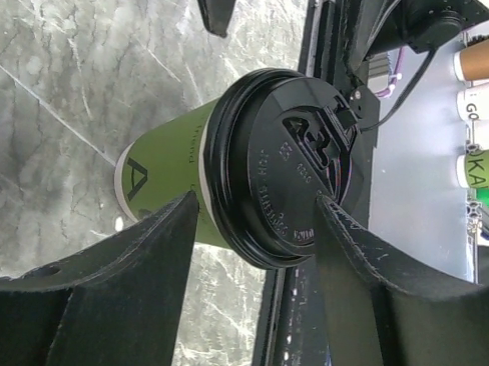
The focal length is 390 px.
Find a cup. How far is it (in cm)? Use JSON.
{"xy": [276, 143], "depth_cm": 15.4}
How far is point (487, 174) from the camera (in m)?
0.69
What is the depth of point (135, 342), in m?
0.08
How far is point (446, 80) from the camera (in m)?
0.74
